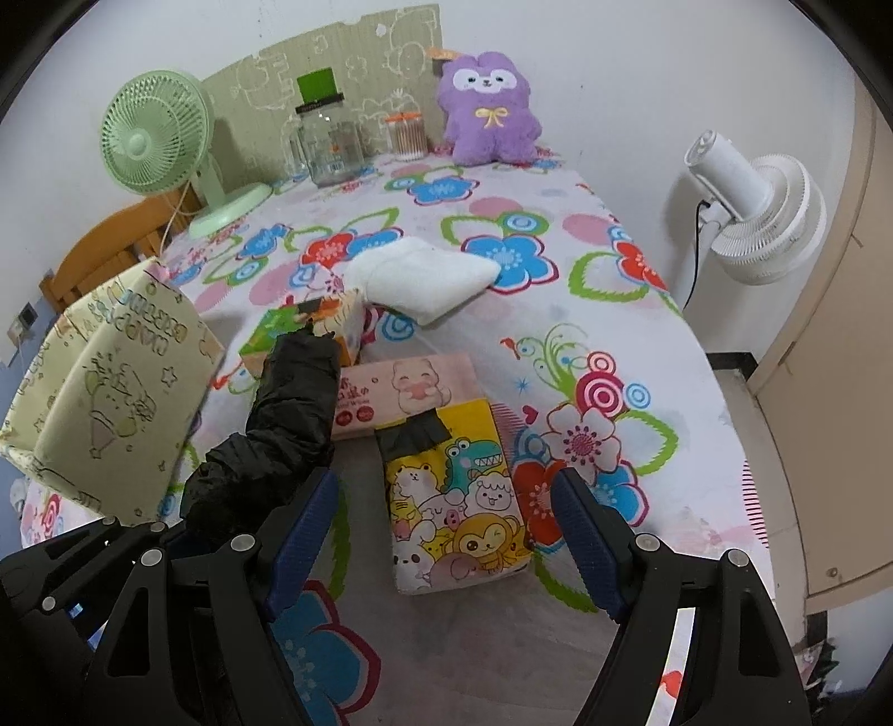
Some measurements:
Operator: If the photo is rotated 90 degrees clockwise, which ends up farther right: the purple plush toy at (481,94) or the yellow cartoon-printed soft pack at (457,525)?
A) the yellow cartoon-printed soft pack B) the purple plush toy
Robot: B)
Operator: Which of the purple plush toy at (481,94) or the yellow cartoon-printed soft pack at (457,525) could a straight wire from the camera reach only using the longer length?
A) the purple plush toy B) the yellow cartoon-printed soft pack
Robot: A)
